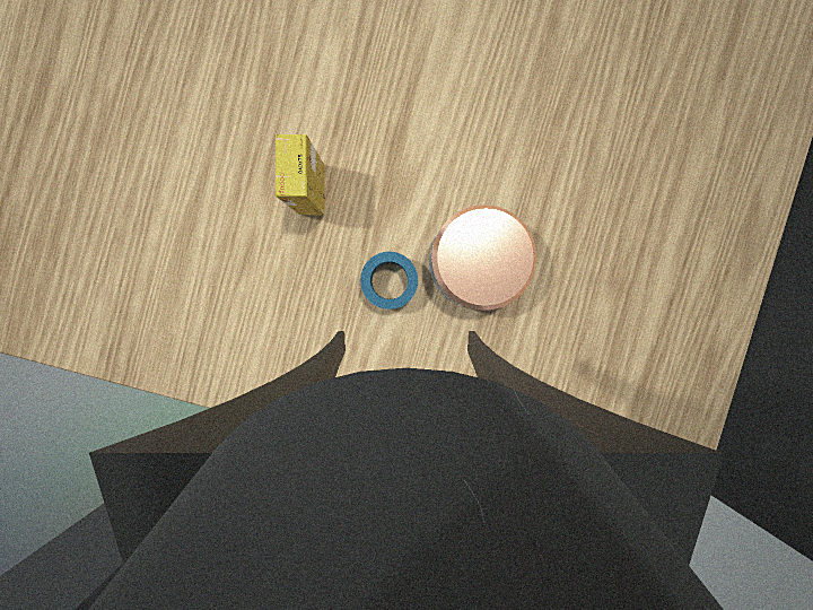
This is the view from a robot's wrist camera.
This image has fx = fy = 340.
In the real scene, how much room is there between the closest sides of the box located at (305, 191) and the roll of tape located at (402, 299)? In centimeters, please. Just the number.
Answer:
6
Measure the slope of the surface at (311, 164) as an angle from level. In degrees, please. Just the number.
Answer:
89
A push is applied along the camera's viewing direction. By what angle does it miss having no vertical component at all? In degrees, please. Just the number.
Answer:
88
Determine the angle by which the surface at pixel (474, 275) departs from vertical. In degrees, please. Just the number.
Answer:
90
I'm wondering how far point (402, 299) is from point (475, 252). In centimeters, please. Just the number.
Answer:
7
